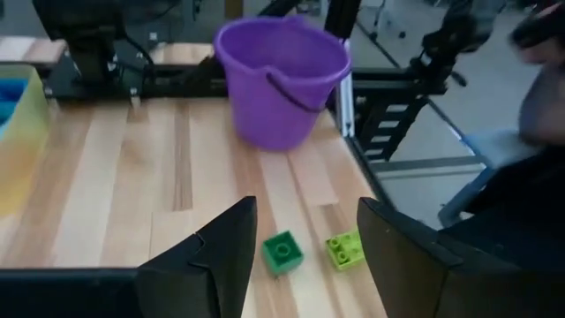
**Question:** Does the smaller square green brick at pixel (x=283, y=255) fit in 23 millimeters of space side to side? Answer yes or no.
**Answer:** no

